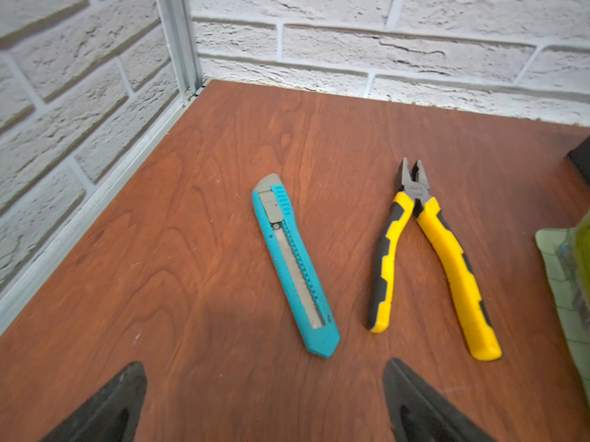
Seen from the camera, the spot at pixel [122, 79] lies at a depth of 292 millimetres.
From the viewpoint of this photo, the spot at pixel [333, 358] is 166 millimetres away.
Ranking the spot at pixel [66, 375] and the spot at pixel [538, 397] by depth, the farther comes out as the spot at pixel [538, 397].
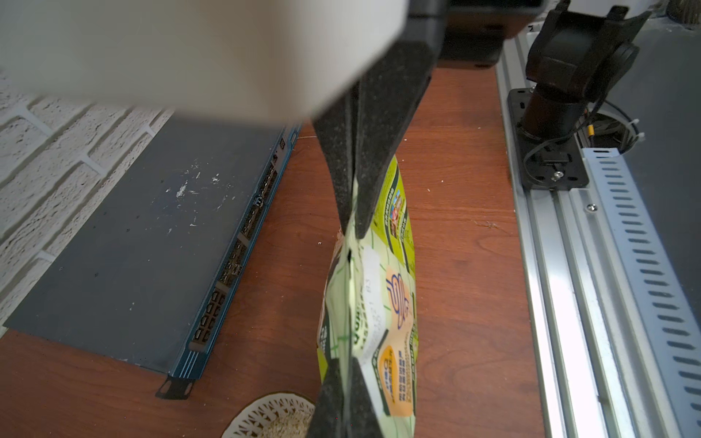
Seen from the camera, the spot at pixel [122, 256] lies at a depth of 340 millimetres.
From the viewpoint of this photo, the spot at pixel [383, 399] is 85 millimetres away.
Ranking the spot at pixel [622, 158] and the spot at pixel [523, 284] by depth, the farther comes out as the spot at pixel [622, 158].
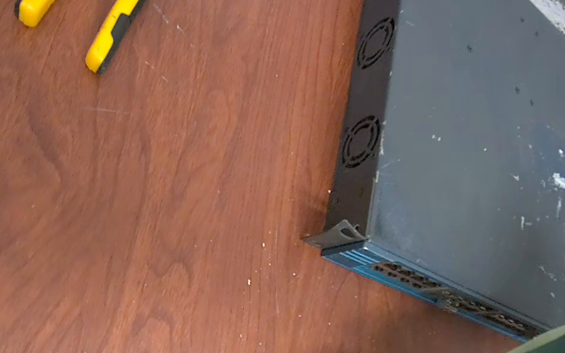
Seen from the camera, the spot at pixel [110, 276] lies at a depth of 210 millimetres.
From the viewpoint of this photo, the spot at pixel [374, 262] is 283 millimetres away.
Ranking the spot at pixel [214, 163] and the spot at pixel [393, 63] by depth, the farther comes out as the spot at pixel [393, 63].
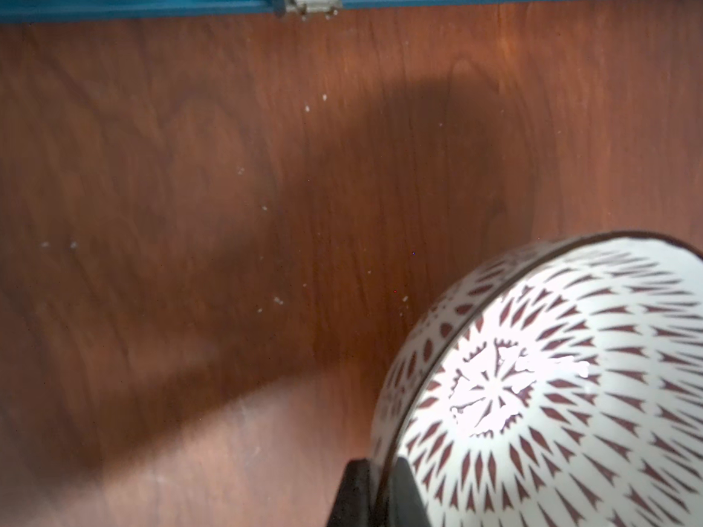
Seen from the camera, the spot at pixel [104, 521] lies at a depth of 111 millimetres.
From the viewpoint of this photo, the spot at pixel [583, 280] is 117 millimetres away.
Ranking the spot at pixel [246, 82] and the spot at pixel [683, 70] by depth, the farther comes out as the spot at pixel [683, 70].
